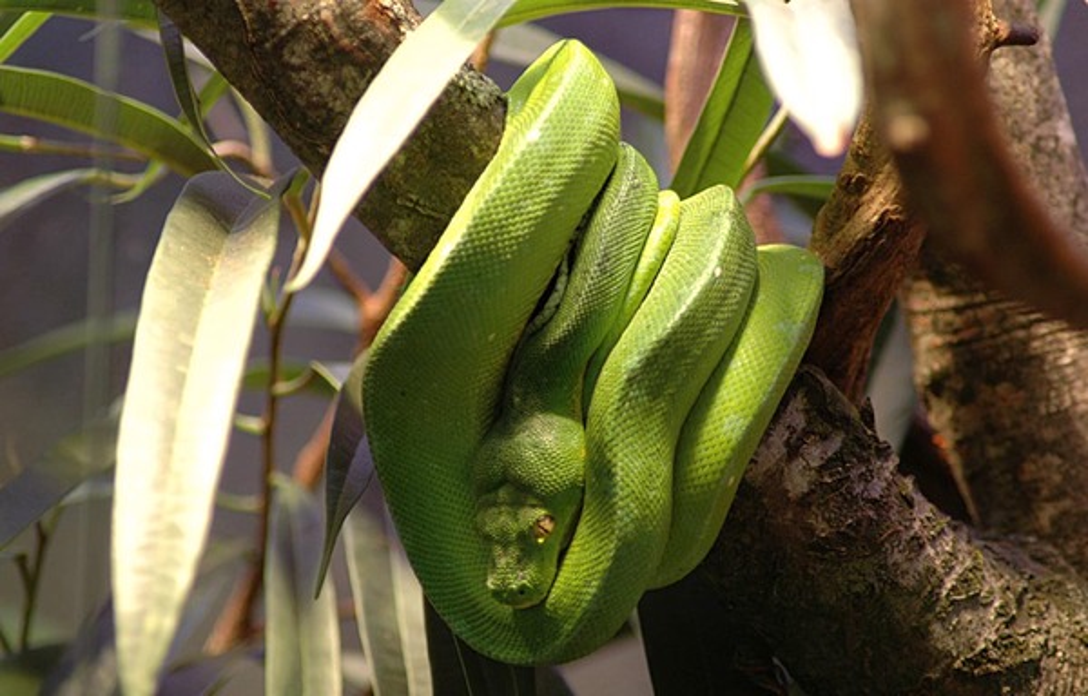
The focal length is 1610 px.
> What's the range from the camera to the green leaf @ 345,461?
roughly 0.516 m
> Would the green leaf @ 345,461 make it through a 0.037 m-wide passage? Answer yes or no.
yes
